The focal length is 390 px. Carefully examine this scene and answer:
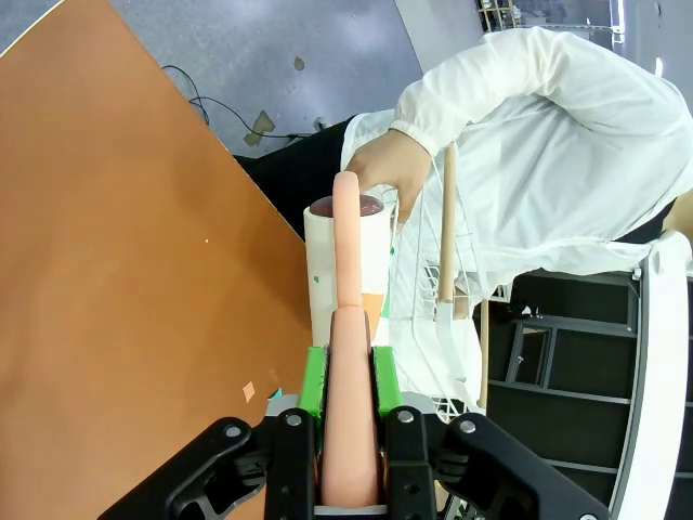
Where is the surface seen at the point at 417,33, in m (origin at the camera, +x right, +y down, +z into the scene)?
(0.659, -2.153, 3.156)

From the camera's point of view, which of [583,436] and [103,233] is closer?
[103,233]

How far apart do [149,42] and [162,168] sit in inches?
43.65

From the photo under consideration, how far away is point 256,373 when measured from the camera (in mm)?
576

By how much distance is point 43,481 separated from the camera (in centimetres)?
27.7

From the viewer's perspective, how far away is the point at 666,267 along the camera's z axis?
386.3 cm

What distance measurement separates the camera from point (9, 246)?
0.26 meters

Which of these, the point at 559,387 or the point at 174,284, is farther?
the point at 559,387

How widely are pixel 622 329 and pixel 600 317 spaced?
1.116 feet

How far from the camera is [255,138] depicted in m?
1.65

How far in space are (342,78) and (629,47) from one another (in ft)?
14.41

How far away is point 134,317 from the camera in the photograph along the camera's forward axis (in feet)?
1.29

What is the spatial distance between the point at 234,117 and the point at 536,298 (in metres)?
4.46

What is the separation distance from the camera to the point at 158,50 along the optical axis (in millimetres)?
1164

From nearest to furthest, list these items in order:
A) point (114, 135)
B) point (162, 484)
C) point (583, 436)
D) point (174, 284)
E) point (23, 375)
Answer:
point (162, 484) → point (23, 375) → point (114, 135) → point (174, 284) → point (583, 436)

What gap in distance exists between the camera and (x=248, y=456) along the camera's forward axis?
9.0 cm

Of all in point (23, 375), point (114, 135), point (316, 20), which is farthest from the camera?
point (316, 20)

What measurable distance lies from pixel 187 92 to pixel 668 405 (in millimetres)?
5204

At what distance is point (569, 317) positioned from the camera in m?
4.41

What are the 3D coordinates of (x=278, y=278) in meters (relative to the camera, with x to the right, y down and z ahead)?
(-0.106, 0.020, 0.611)

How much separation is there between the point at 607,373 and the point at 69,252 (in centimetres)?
515.1

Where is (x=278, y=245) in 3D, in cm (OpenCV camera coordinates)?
(-10.5, -3.2, 60.4)

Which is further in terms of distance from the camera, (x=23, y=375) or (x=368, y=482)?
(x=23, y=375)
